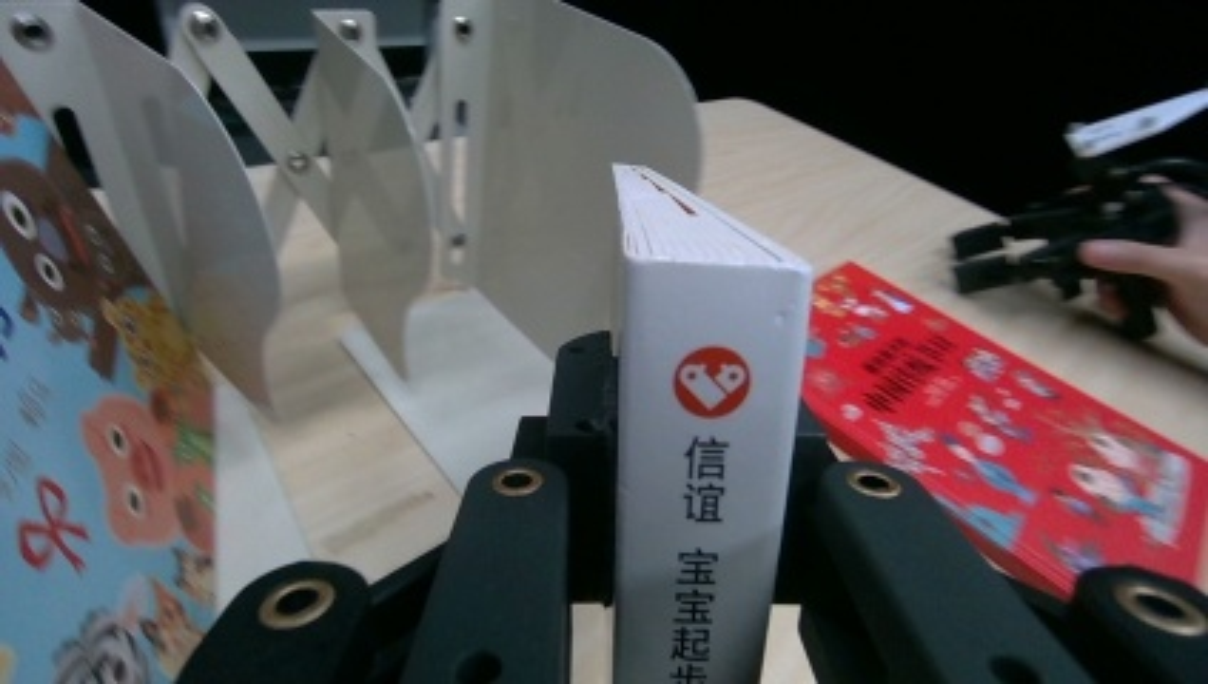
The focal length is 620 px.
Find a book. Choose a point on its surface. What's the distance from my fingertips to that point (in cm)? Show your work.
Where the fingertips would meet: at (656, 383), depth ≈ 11.4 cm
Book: at (710, 314), depth ≈ 6.1 cm
Forward = object depth - fingertip depth = 6.1 - 11.4 = -5.3 cm
Right of the fingertips ≈ 0.1 cm
Down from the fingertips ≈ -1.0 cm
Straight-line distance = sqrt(forward^2 + right^2 + down^2) = sqrt((-5.3)^2 + 0.1^2 + (-1.0)^2) = 5.4 cm
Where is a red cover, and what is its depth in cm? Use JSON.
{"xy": [1072, 491], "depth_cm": 31.4}
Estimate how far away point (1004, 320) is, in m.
0.46
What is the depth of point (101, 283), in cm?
19.7
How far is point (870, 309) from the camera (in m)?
0.42
